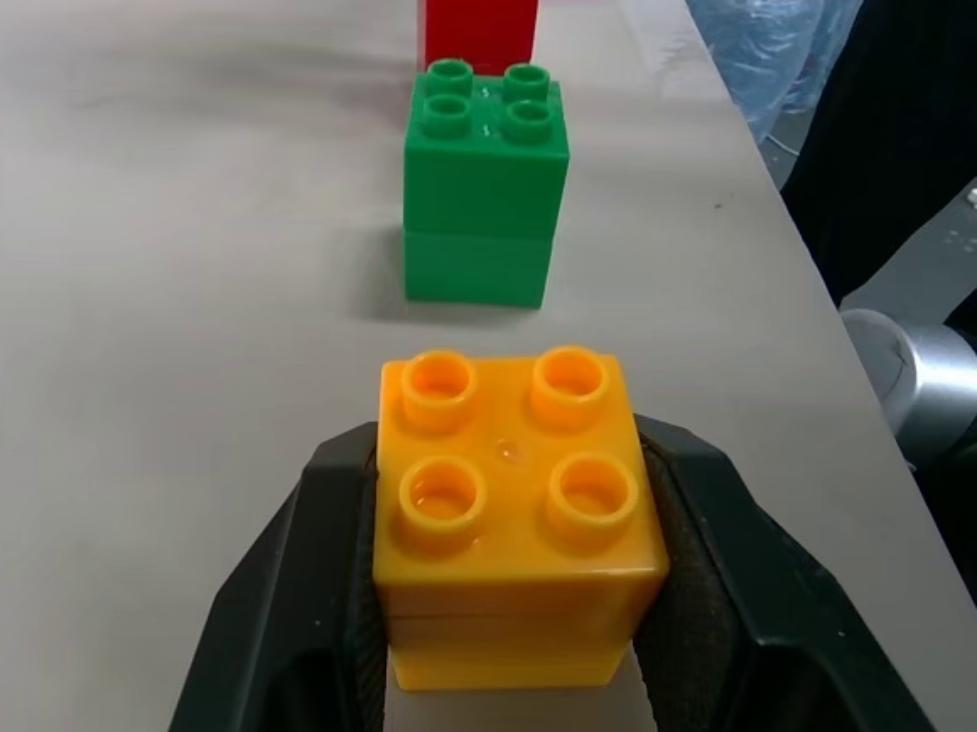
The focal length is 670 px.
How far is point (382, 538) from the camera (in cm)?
7.3
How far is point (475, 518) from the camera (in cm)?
7.0
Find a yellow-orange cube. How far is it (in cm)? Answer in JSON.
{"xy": [508, 515], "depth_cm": 7.4}
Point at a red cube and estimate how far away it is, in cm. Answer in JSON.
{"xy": [478, 32], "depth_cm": 18.0}
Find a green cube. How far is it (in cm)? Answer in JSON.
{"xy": [485, 188], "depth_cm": 12.8}
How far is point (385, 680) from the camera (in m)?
0.08
